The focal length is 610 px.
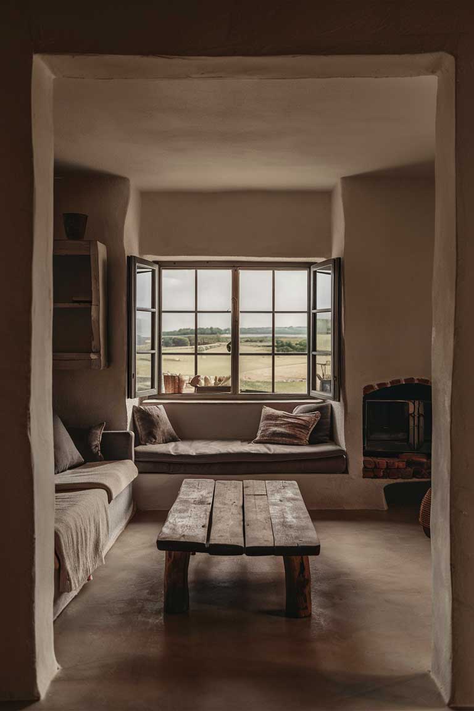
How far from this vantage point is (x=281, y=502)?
3.94 metres

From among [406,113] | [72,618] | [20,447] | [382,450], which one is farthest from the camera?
[382,450]

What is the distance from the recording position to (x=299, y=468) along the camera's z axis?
214 inches

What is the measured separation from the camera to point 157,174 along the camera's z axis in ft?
17.5

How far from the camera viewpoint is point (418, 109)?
3896 millimetres

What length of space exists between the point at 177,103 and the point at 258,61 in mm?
1547

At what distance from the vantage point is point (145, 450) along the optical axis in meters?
5.40

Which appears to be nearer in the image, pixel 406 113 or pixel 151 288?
pixel 406 113

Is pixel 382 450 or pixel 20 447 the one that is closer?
pixel 20 447

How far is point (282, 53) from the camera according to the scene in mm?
2326

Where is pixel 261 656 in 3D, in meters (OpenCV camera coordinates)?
(0.11, 1.38, 2.78)

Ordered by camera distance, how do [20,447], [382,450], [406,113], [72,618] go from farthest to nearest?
[382,450], [406,113], [72,618], [20,447]

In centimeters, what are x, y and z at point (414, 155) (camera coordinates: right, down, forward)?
(142, -160, 486)

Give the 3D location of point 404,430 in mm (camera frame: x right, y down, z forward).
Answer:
(1545, 692, 5617)

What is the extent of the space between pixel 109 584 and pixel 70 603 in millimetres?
307

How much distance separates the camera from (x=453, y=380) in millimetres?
2338

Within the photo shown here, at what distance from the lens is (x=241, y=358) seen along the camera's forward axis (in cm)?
639

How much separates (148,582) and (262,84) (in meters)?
3.05

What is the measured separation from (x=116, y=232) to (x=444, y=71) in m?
3.62

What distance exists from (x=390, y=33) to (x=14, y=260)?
168 centimetres

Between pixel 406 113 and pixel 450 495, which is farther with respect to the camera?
pixel 406 113

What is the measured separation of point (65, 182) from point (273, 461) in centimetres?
310

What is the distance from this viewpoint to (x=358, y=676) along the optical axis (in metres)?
2.60
